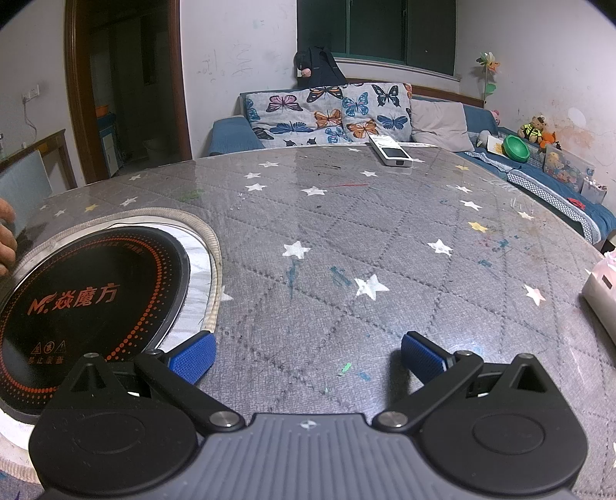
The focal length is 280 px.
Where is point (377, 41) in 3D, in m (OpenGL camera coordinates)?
(0.716, 2.259, -2.169)

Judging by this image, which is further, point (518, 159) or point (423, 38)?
point (423, 38)

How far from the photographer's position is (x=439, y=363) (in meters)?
0.095

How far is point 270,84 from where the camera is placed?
1.641 m

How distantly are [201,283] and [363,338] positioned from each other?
121 mm

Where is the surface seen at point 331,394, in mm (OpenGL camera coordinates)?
(12, -63, -129)

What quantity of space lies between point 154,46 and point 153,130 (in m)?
1.172

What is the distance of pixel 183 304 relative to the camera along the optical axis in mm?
184

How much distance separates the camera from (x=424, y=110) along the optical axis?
5.847 feet

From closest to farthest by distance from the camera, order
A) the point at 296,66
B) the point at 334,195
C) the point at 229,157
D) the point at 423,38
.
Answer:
1. the point at 334,195
2. the point at 229,157
3. the point at 296,66
4. the point at 423,38

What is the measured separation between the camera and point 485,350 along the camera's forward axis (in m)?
0.143

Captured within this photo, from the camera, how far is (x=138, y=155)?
2917 mm

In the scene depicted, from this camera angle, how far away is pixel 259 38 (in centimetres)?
142.3

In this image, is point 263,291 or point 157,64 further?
point 157,64

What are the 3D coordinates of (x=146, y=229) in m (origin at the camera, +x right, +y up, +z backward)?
(-0.169, 0.037, -0.266)

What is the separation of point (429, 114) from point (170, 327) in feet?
7.379

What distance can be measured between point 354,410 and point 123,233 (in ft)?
0.924

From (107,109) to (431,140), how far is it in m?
3.453

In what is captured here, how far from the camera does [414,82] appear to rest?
2.323 meters

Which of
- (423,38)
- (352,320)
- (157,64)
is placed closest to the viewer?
(352,320)

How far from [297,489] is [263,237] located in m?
0.217

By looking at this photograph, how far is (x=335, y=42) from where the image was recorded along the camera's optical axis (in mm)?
2091

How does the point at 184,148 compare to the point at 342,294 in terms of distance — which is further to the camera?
the point at 184,148
